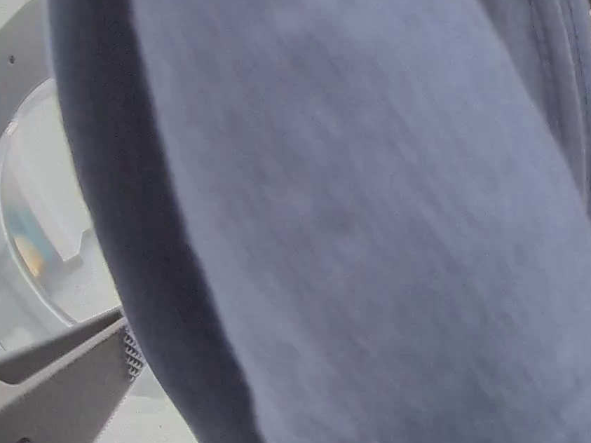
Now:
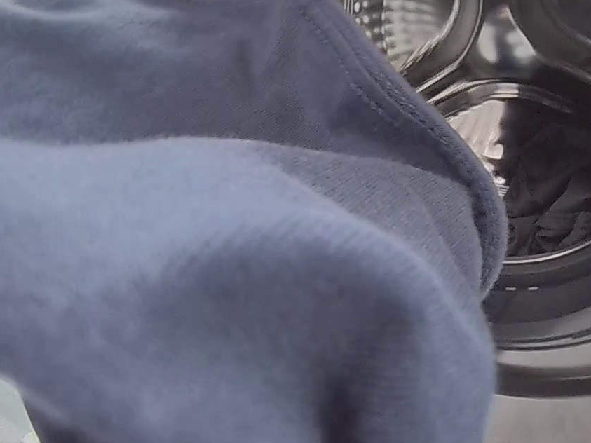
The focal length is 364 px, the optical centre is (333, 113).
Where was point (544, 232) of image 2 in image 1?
out of view
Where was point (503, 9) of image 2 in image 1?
out of view
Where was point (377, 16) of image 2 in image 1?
out of view
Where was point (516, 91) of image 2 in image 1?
out of view
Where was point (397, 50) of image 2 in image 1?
out of view
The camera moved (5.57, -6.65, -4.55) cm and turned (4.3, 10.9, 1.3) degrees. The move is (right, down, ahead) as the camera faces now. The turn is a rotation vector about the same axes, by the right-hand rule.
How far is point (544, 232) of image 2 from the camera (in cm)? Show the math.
Match in image 1: out of view, so can't triangulate
Estimated depth ~ 29.6 cm
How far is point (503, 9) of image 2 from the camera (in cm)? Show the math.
Match in image 1: out of view, so can't triangulate
Estimated depth ~ 39.9 cm
